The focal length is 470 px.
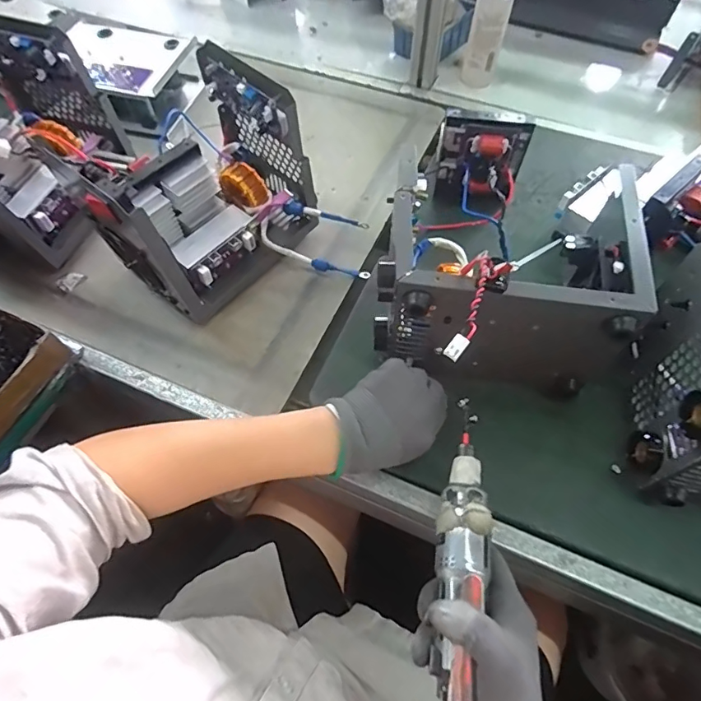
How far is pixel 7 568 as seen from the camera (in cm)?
29.1

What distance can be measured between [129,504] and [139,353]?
0.23 metres

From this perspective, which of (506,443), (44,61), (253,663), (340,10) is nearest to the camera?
(253,663)

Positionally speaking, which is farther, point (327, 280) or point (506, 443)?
point (327, 280)

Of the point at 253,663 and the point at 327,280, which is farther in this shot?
the point at 327,280

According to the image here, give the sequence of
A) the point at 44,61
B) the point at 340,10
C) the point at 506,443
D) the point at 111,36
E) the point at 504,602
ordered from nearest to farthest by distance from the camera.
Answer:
the point at 504,602
the point at 506,443
the point at 44,61
the point at 111,36
the point at 340,10

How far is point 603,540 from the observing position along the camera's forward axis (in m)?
0.43

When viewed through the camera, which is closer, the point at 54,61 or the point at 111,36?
the point at 54,61

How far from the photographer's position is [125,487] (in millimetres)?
364

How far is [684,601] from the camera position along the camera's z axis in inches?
15.99

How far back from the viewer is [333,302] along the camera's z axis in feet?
1.87

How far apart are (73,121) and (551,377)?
69.8cm

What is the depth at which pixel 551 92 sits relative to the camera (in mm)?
811

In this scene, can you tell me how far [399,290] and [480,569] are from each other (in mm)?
224

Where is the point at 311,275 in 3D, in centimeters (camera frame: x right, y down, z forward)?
(-4.9, -9.5, 59.2)

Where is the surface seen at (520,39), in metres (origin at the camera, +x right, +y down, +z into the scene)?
(0.309, -0.567, 0.858)

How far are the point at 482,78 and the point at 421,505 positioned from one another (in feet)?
2.27

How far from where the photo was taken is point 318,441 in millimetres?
395

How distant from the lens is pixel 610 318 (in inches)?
15.08

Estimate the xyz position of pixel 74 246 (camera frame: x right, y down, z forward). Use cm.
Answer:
(-35.1, -13.2, 60.0)

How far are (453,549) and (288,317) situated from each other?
32.0 cm

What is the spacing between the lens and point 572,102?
80.2 centimetres

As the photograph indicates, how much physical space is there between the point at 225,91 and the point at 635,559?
62.0cm
